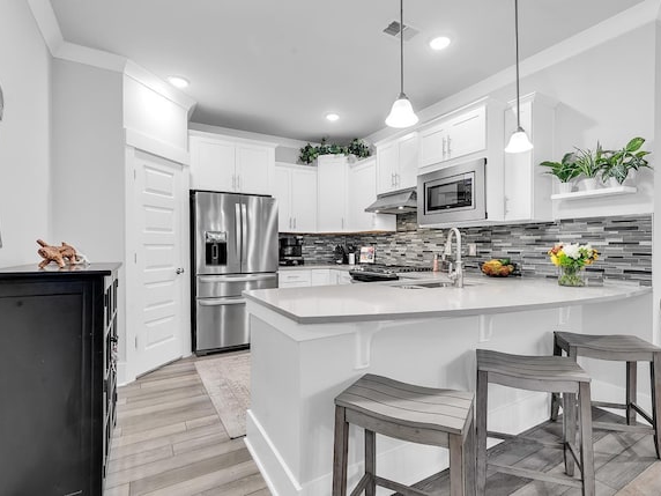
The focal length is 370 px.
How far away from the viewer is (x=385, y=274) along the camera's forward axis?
3785 mm

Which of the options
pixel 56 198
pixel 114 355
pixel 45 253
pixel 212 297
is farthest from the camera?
pixel 212 297

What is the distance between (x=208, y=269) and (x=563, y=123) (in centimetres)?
352

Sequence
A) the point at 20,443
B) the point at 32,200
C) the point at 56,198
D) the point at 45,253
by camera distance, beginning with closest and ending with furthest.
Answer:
the point at 20,443, the point at 45,253, the point at 32,200, the point at 56,198

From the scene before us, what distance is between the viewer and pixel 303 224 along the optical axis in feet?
16.6

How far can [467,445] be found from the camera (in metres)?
1.35

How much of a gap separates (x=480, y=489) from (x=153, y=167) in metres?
3.49

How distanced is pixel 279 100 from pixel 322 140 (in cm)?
147

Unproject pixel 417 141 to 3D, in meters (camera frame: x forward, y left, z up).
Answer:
(3.66, -0.88, 1.07)

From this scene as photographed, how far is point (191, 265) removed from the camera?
3.93 meters

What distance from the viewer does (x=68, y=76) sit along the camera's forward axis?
9.75 ft

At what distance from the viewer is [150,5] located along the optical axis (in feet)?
7.95

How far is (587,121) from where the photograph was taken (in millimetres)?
2661

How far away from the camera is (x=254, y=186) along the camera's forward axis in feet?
14.5

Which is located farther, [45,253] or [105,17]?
[105,17]

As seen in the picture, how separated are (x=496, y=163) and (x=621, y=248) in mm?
1056

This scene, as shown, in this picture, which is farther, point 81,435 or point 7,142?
point 7,142

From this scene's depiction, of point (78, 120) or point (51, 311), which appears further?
point (78, 120)

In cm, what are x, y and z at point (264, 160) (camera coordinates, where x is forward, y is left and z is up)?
(450, 81, 107)

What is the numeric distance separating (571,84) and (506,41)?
0.60 metres

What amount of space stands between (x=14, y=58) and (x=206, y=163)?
6.93 ft

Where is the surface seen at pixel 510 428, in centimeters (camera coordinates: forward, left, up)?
(214, -106, -106)

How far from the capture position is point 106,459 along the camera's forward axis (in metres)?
1.85
